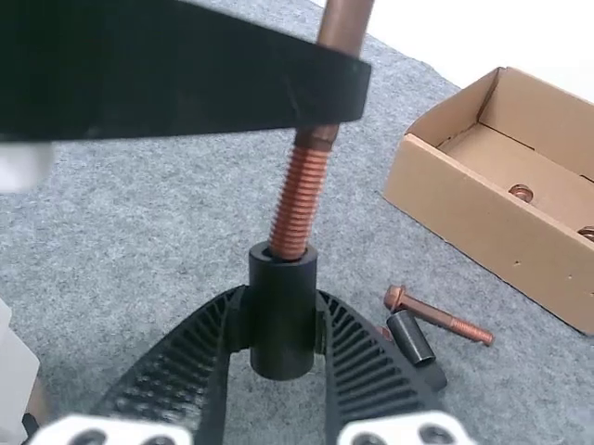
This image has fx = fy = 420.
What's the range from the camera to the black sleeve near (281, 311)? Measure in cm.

11.6 cm

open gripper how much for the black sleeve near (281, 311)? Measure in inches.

0.9 in

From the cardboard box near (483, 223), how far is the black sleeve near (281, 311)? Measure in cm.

23.7 cm

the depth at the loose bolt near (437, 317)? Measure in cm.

28.3 cm

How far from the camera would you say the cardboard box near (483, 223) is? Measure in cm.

30.8 cm

